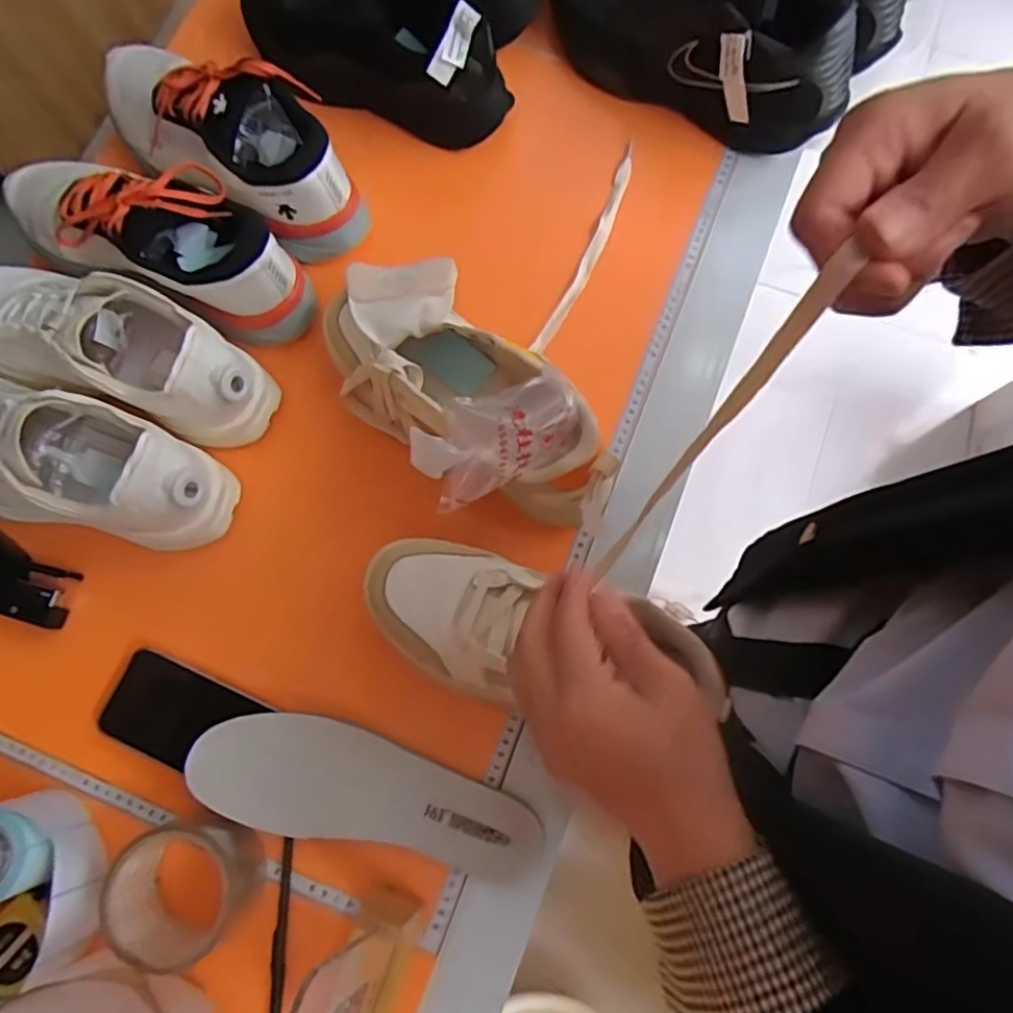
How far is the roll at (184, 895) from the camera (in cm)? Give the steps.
Edges: (100, 893), (256, 893)
Real size ≈ 11.0 cm
Apparent size = 256 - 100 = 156 px
Focal length ≈ 680 px
Depth = focal length × real size / apparent size = 680 × 11.0 / 156 = 47.9 cm
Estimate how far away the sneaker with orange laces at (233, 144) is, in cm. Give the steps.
Edges: (107, 53), (369, 215)
Real size ≈ 27.2 cm
Apparent size = √((369 - 107)² + (215 - 53)²) = 308 px
Depth = focal length × real size / apparent size = 680 × 27.2 / 308 = 60.1 cm
